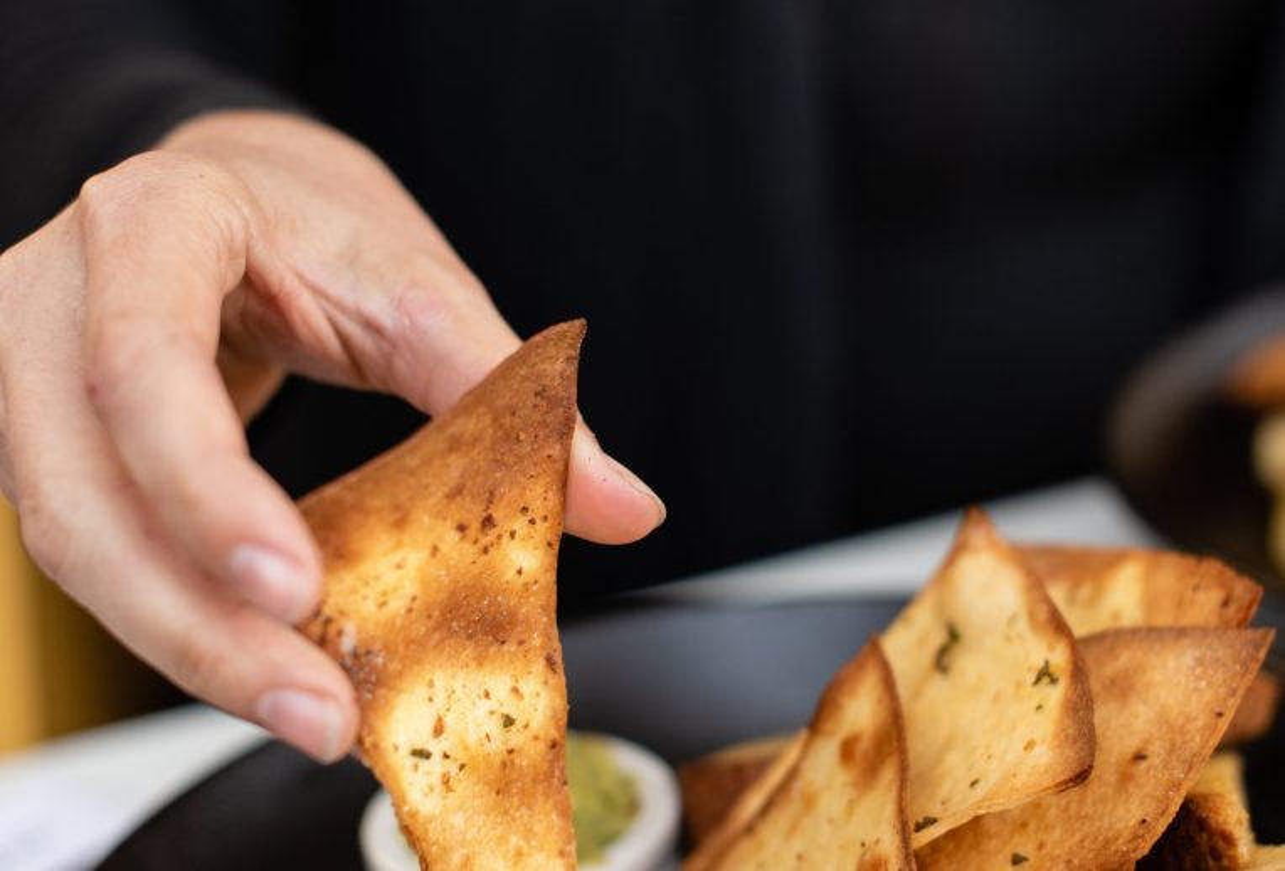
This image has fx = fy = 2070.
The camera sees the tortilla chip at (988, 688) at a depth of 38.7 cm.
